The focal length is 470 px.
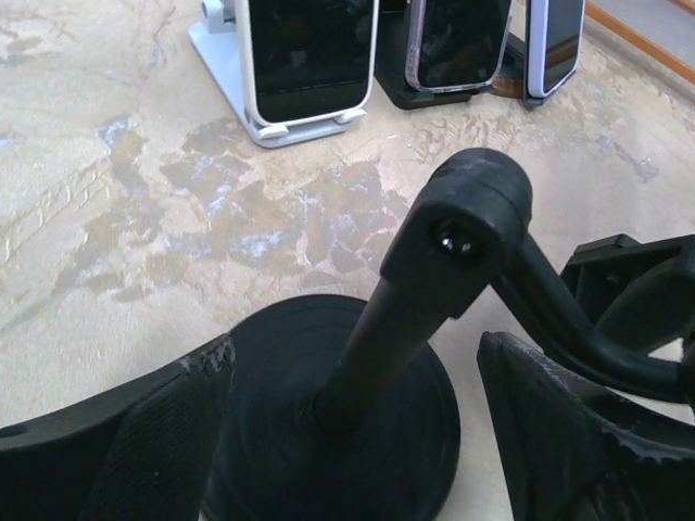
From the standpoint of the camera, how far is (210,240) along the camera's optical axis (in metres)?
0.23

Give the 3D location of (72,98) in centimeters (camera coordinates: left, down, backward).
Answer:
(14.6, -8.7, -26.4)

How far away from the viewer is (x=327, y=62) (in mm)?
250

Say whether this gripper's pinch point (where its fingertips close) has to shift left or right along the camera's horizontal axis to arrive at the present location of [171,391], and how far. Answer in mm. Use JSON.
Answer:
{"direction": "left", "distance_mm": 45}

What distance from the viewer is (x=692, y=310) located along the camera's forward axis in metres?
0.12

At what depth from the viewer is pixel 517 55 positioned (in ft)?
1.18

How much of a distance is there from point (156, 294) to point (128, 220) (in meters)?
0.04

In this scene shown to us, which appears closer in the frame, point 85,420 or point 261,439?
point 85,420

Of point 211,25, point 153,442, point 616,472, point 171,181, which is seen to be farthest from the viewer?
point 211,25

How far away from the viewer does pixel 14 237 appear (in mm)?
215

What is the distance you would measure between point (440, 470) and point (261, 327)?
93 millimetres

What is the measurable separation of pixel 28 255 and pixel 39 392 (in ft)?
0.20

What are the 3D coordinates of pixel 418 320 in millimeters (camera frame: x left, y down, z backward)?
(-15, 12, -96)

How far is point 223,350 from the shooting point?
0.459 feet

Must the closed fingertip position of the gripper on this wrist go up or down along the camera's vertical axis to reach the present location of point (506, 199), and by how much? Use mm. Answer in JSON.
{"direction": "up", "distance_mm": 36}

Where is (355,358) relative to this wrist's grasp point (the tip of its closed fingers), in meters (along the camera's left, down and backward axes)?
(0.004, 0.000, 0.022)

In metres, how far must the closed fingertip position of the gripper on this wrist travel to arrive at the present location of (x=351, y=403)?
0.02

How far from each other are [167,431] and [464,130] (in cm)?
28.0

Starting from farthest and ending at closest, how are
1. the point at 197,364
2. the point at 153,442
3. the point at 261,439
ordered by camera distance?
the point at 261,439, the point at 197,364, the point at 153,442

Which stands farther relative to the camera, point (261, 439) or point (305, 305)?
point (305, 305)

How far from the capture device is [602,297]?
0.566ft

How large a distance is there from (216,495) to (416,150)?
0.736 feet

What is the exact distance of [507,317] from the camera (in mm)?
245

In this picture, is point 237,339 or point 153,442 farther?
point 237,339

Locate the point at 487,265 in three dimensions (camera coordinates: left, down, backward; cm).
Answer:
(-2.3, 0.1, -7.4)

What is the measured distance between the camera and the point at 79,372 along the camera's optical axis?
0.625 feet

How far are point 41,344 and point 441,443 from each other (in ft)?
0.54
